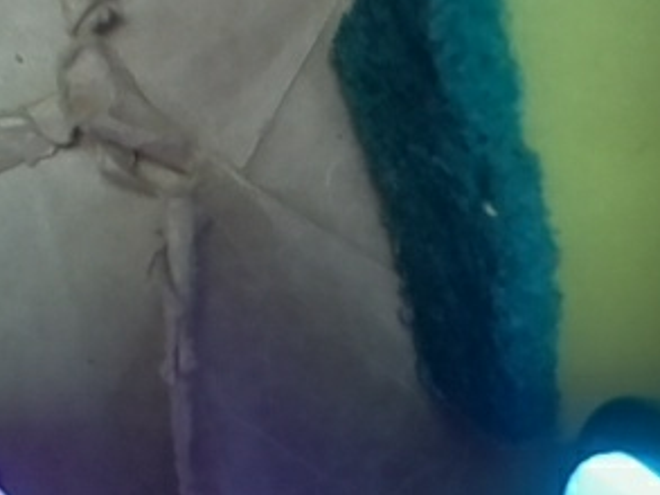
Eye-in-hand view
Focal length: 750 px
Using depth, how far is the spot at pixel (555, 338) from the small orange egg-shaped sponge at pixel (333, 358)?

I can't spot any small orange egg-shaped sponge.

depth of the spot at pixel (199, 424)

It's 8.7 cm away.

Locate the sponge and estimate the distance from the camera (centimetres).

(568, 122), 6.7 cm

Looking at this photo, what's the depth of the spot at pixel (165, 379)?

Estimated at 8.7 cm.

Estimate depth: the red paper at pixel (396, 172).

No red paper in view, so I can't say.

